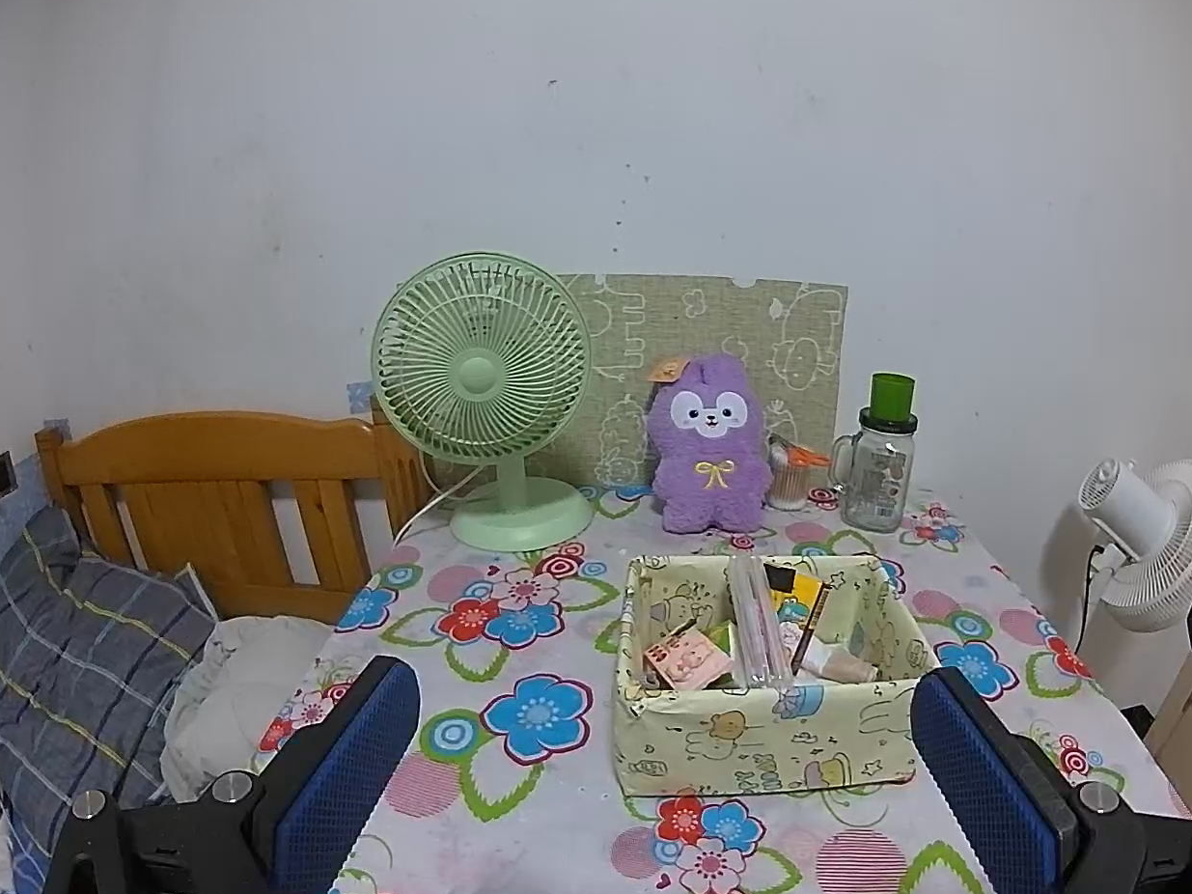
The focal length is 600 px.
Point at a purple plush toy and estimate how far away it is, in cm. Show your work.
Position in the image: (706, 421)
Endpoints: (699, 357), (716, 524)
Span in the image = sqrt((716 - 699)^2 + (524 - 357)^2) = 168 px
Physical span: about 21.0 cm
Depth = focal length * physical span / span in the image = 600 * 21.0 / 168 = 75.0 cm
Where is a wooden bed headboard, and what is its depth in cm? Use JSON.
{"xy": [191, 477], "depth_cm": 75.6}
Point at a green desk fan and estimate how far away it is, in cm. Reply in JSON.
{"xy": [481, 347], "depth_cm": 51.6}
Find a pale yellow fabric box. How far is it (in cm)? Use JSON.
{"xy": [808, 735], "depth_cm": 32.0}
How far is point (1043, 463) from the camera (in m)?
0.819
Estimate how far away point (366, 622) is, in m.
0.509
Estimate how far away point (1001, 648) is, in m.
0.479
